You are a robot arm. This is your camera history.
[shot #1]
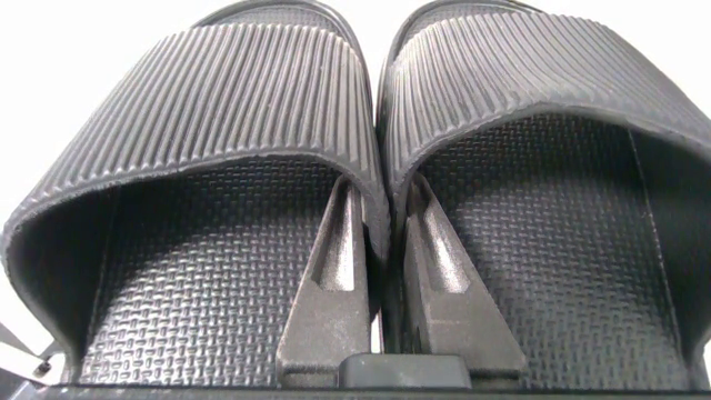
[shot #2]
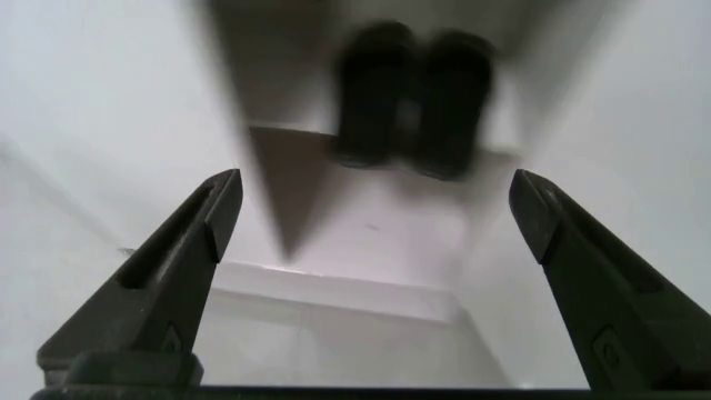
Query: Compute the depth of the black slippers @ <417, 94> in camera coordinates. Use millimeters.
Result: 313 mm or so.
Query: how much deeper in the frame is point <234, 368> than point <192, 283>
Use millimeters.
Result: Estimated 444 mm.
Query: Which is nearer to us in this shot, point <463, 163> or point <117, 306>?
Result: Point <117, 306> is nearer the lens.
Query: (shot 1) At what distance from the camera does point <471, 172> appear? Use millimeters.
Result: About 121 mm.
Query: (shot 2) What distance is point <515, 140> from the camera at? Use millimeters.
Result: 323 mm, roughly.
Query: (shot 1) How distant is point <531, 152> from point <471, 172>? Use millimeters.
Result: It's about 24 mm.
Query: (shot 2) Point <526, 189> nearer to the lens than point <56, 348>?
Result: No.
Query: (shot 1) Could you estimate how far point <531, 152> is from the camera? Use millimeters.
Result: About 125 mm from the camera.
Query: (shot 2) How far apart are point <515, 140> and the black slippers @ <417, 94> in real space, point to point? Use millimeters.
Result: Roughly 97 mm in a straight line.
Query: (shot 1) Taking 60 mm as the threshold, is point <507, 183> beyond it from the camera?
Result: Yes.
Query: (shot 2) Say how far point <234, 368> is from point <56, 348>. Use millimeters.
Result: 537 mm
